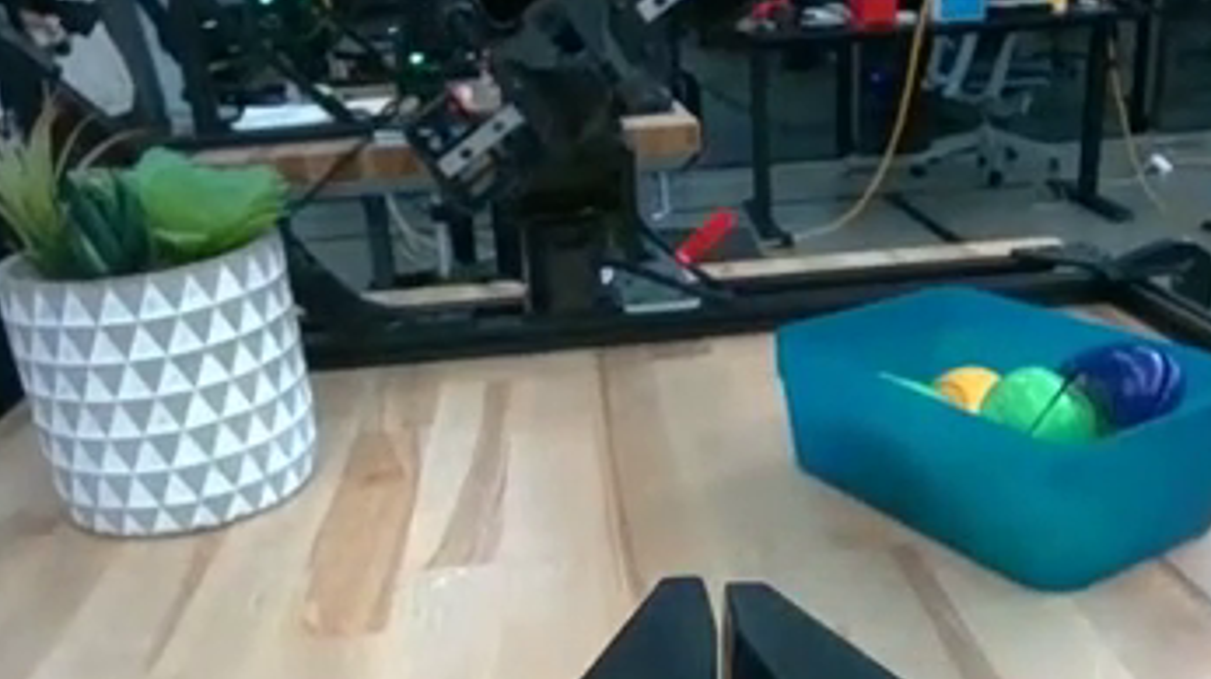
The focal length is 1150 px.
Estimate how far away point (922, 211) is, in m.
4.741
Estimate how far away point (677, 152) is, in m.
1.747
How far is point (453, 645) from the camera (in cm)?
43.5
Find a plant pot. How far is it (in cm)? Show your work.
Position in the image: (162, 355)
Edges: (33, 406), (303, 361)
Size in the image = sqrt((303 - 33)**2 + (406 - 361)**2) = 274 px
Actual size ~ 12.1 cm
Depth = focal length * actual size / size in the image = 1150 * 12.1 / 274 = 50.8 cm
